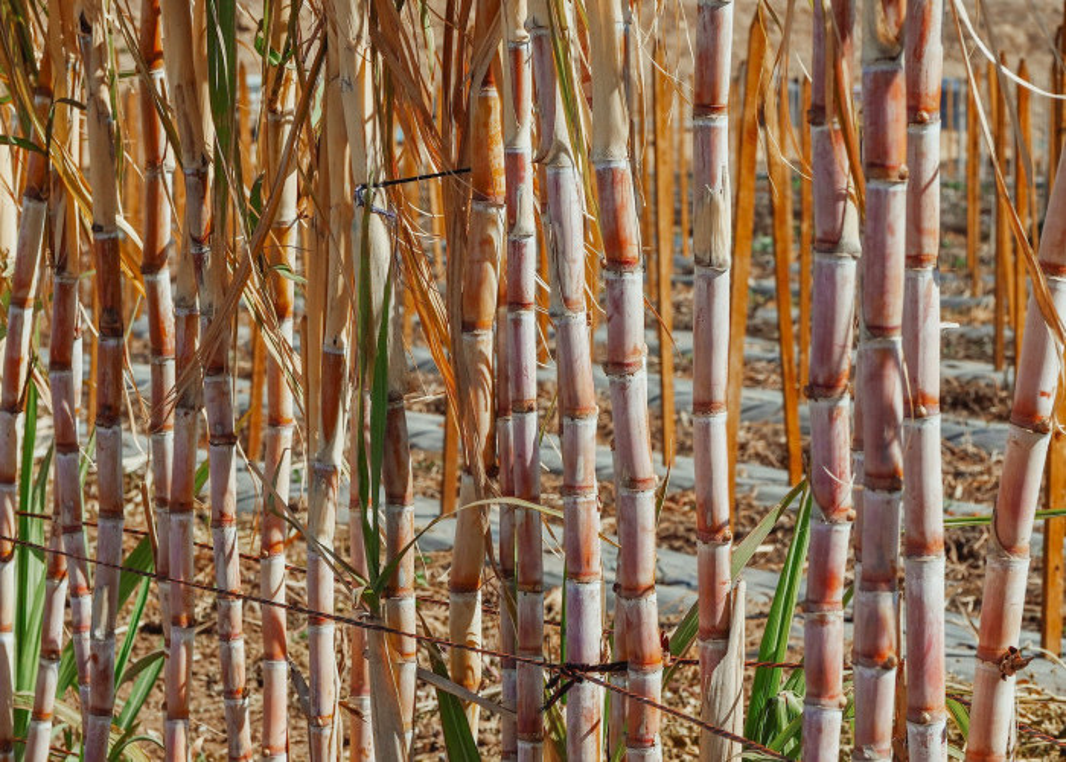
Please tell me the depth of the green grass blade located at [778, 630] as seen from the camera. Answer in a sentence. From where the picture was taken, the green grass blade located at [778, 630] is about 2.09 meters away.
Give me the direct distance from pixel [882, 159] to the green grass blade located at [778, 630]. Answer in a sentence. The Euclidean distance from pixel [882, 159] to the green grass blade located at [778, 630] measures 0.72 meters.
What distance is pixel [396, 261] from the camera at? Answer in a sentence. Measured from the camera, pixel [396, 261] is 1.82 meters away.
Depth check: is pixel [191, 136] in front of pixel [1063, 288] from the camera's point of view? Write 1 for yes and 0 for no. 0
